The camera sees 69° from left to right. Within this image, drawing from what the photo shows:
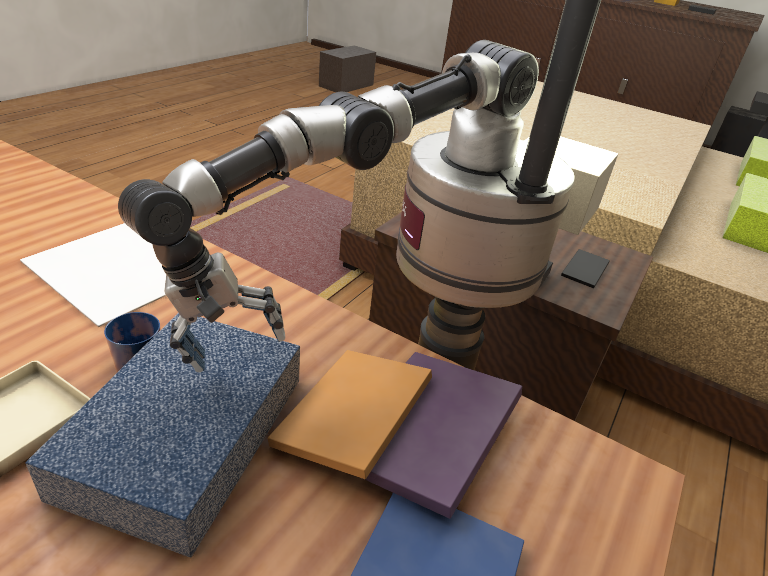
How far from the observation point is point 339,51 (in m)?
4.964

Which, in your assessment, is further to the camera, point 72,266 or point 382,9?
point 382,9

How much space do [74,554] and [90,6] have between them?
4643mm

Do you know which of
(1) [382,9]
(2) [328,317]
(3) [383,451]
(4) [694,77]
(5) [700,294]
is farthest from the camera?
(1) [382,9]

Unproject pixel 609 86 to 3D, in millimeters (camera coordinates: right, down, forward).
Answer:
(1607, -1436, 3986)

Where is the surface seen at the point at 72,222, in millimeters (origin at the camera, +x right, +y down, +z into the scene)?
(-780, -164, 1400)

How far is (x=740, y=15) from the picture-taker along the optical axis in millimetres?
3806

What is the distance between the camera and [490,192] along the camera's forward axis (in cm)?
103.1

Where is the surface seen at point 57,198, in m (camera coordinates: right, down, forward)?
(-0.868, -0.238, 1.487)

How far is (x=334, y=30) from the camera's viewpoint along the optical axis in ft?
20.116

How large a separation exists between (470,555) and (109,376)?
68.6cm

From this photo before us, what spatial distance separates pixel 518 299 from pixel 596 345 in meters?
0.472

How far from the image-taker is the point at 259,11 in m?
5.658

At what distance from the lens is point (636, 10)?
370.4 cm

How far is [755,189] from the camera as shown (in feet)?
7.137

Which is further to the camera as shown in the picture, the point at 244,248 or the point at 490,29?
the point at 490,29

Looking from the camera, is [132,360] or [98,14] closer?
[132,360]

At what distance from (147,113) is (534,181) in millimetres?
3805

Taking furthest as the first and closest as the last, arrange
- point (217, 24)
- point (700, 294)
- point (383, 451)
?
point (217, 24) > point (700, 294) > point (383, 451)

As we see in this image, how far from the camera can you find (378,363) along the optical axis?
1051 mm

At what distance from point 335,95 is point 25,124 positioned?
3.717 meters

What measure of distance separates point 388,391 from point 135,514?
42.9 cm

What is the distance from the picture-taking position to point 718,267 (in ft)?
6.315
